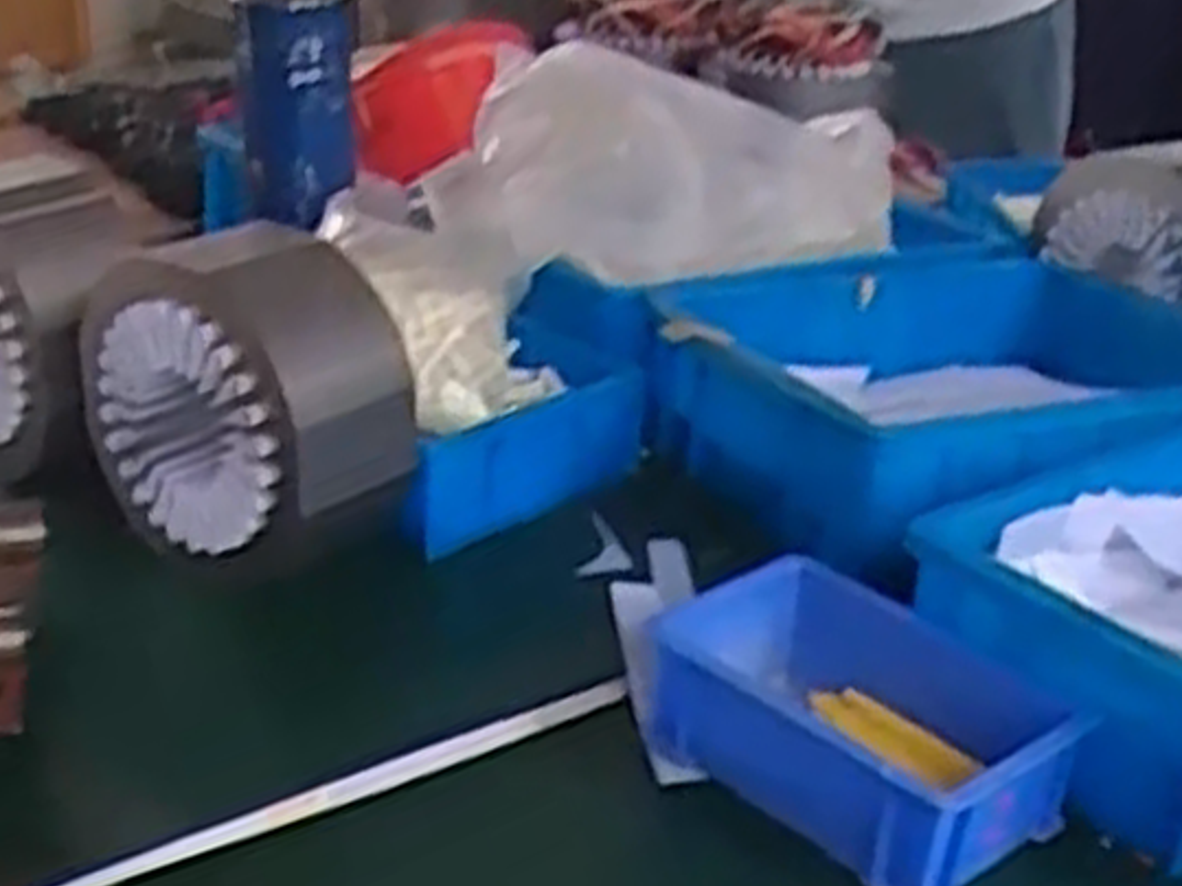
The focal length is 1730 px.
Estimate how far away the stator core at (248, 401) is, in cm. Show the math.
Edges: (251, 222), (251, 578)
Physical size ≈ 16.0 cm
Size in pixels = 578 - 222 = 356 px
Depth = focal length * physical size / size in pixels = 1730 * 16.0 / 356 = 77.8 cm
